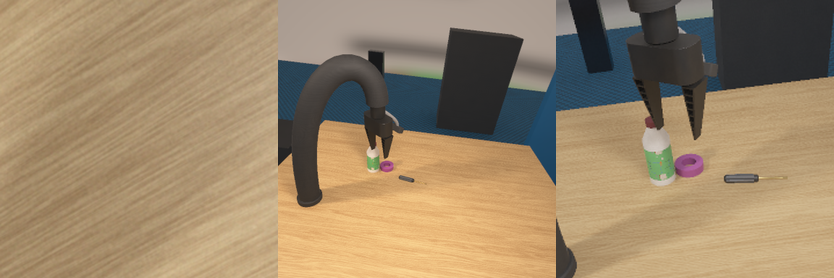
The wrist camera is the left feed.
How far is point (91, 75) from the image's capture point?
0.248 metres

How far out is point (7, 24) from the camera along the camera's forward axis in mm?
238

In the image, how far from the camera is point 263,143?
263 millimetres

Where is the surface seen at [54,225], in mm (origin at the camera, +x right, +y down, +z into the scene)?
(-47, 47, 283)

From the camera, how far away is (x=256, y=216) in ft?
0.921

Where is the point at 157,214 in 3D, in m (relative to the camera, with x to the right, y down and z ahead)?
(0.010, 0.041, 0.280)

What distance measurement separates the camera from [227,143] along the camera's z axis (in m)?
0.263

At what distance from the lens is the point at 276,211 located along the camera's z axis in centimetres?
27.9

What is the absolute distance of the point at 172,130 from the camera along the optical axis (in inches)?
10.24

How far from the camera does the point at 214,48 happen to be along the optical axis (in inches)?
9.57

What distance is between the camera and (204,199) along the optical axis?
0.276 meters
